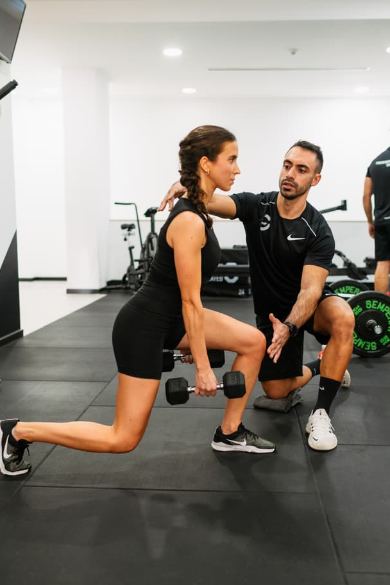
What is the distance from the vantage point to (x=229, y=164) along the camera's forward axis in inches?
65.9

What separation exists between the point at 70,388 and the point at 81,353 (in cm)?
86

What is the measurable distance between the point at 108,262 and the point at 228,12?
145 inches

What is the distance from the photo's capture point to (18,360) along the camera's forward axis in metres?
3.42

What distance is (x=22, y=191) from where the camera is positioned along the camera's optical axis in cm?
805

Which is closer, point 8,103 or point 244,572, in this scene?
point 244,572

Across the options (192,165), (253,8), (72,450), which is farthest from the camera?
(253,8)

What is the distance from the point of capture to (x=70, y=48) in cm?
572

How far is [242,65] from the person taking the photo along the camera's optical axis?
627cm

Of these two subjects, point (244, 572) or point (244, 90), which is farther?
point (244, 90)

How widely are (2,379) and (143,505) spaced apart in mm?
1653

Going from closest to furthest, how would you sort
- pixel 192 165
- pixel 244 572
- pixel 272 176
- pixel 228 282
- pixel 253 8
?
1. pixel 244 572
2. pixel 192 165
3. pixel 253 8
4. pixel 228 282
5. pixel 272 176

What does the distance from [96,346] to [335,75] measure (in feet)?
16.3

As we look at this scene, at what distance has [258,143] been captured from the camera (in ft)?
26.8

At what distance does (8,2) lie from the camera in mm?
3178

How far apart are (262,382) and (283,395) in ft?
0.45

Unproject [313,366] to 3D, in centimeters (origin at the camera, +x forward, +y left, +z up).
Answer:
(258, -58, -37)

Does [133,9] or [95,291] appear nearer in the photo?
[133,9]

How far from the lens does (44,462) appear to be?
1.91 meters

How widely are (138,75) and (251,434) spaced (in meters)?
5.87

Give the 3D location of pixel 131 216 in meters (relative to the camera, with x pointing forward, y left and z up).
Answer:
(8.24, 1.00, 1.20)

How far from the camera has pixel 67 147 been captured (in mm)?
6636

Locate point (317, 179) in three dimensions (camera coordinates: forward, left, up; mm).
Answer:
(2341, -548, 503)
